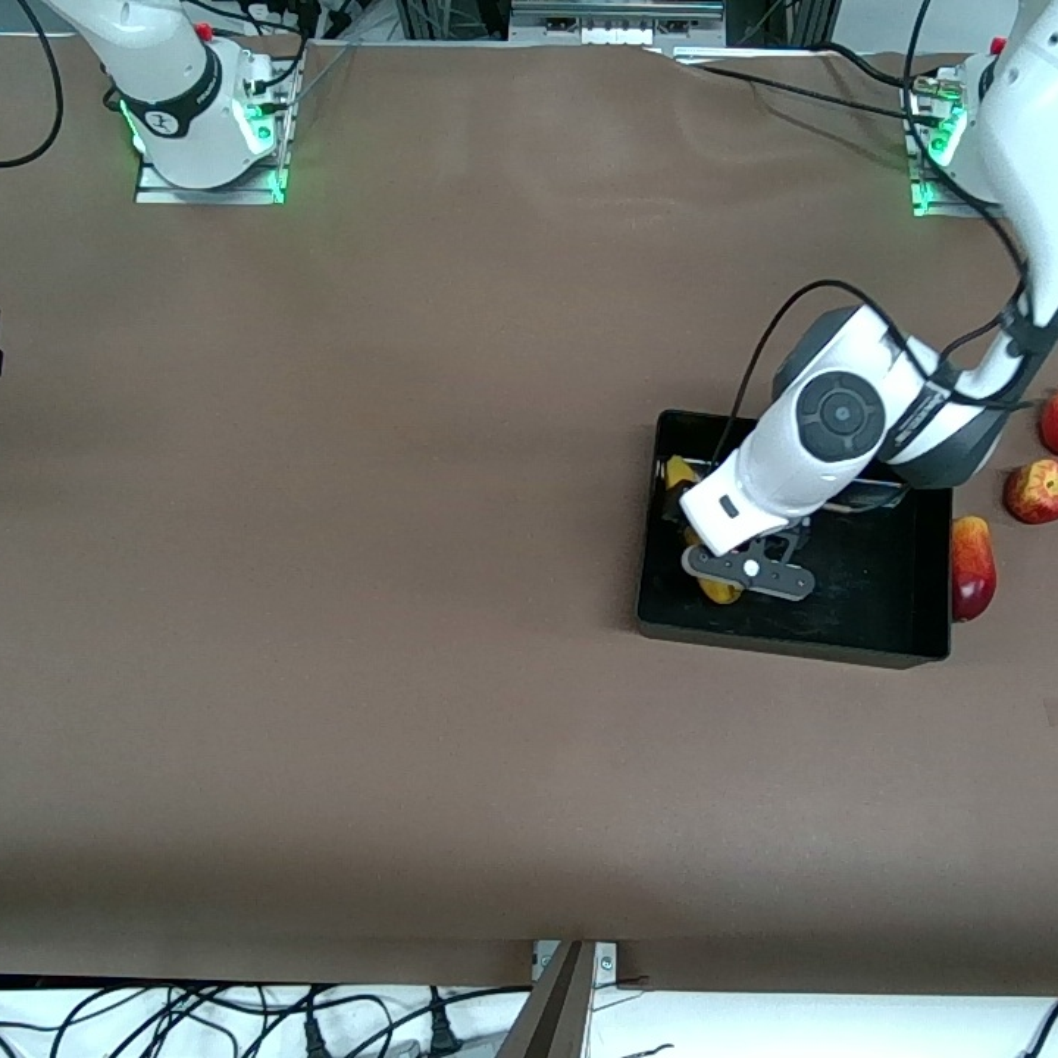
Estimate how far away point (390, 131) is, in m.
1.296
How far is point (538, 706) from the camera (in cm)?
104.6
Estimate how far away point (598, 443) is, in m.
1.148
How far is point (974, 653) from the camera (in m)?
1.063
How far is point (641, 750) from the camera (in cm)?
103.4
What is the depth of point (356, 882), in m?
0.987
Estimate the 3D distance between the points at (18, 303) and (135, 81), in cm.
32.4
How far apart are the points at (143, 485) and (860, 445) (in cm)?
84.1
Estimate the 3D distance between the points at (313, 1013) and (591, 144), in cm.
107.7
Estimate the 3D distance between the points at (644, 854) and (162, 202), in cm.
102.2
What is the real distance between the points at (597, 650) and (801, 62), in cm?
87.8
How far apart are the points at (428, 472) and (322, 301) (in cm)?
27.4
